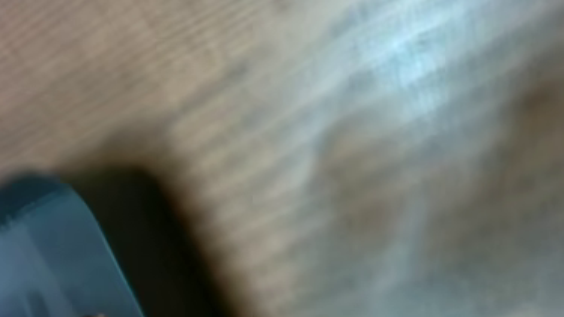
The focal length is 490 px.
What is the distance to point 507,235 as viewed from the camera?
152 mm

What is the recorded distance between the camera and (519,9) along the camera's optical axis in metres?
0.14

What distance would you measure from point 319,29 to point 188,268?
4.02 inches

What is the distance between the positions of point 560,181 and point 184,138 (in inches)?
5.26

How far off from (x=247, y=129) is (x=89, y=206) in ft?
0.19

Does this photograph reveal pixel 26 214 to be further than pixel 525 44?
Yes

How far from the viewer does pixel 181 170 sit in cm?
19.5

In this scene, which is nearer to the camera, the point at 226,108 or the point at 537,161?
the point at 537,161

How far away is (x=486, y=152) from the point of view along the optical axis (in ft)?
0.49

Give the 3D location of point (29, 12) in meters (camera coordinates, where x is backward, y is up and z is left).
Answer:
(-0.208, 0.058, 0.099)

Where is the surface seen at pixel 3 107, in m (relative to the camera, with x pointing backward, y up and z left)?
(-0.222, 0.022, 0.117)

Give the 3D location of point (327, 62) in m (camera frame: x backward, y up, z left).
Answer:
(-0.165, 0.033, -0.016)

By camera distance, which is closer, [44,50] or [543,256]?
[543,256]

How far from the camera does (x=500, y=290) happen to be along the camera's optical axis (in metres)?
0.16

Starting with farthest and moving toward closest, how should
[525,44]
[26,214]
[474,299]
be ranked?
[26,214], [474,299], [525,44]

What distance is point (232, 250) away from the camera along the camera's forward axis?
7.61 inches

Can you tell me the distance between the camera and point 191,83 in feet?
0.61

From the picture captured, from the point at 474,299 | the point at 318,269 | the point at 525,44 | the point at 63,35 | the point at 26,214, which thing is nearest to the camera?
the point at 525,44

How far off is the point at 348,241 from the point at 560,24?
0.10 m

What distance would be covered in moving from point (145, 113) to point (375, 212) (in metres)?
0.10

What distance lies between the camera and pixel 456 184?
155 mm

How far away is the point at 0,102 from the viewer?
22.3 cm

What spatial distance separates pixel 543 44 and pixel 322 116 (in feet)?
0.24
